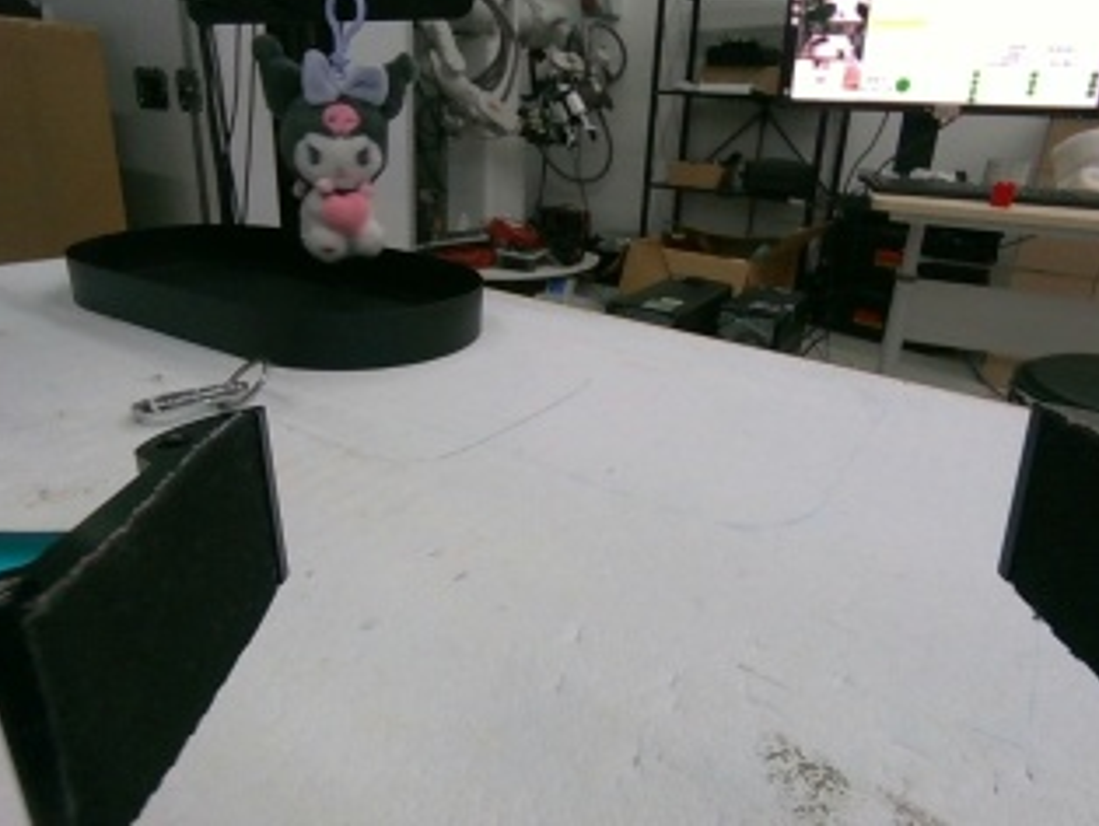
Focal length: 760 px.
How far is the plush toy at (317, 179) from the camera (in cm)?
44.8
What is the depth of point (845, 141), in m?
2.866
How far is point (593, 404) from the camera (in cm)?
35.7
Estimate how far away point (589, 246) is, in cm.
322.8
